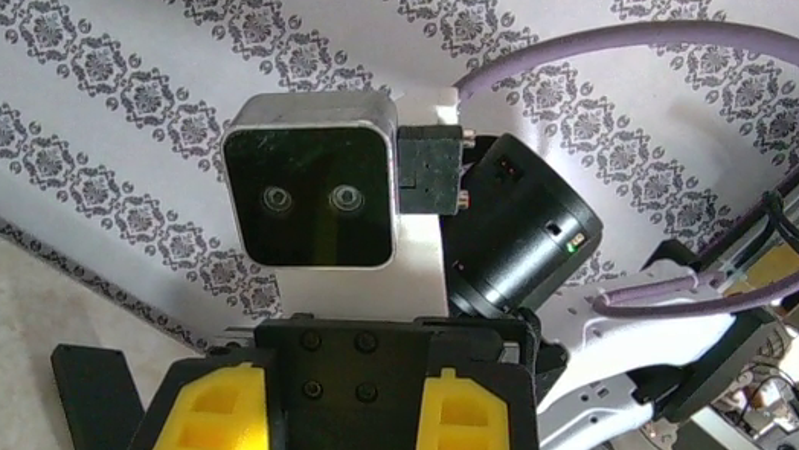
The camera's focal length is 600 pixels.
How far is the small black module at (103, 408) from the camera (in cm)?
52.8
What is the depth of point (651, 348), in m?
0.38
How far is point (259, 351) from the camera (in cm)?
17.1
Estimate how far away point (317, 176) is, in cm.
15.1
